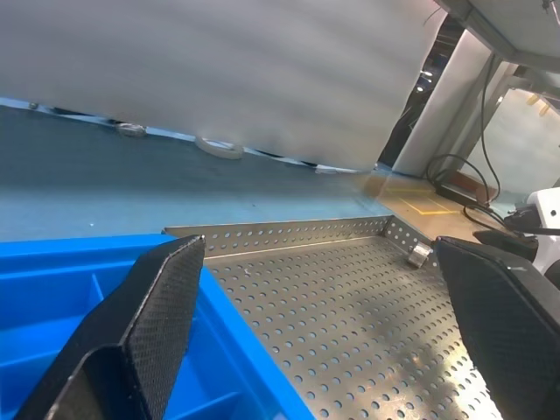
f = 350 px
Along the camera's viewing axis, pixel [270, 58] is 61.9 cm out.
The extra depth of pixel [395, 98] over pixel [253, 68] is 21.1 cm.
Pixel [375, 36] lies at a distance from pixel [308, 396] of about 69.4 cm.
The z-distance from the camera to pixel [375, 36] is 70.1 cm.
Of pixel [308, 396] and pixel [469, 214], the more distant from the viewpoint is pixel [469, 214].
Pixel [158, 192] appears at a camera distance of 43.2 cm.
